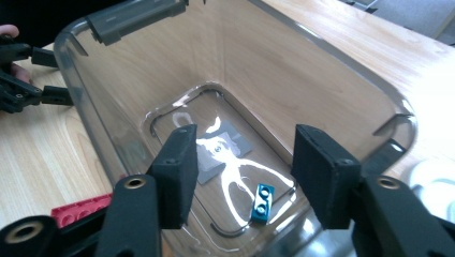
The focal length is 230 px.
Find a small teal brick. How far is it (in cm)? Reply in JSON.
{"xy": [263, 202], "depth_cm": 22.7}
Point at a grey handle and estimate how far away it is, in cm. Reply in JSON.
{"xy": [133, 16], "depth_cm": 22.1}
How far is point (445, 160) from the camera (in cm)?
24.7
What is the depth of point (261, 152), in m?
0.262
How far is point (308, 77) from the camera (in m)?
0.194
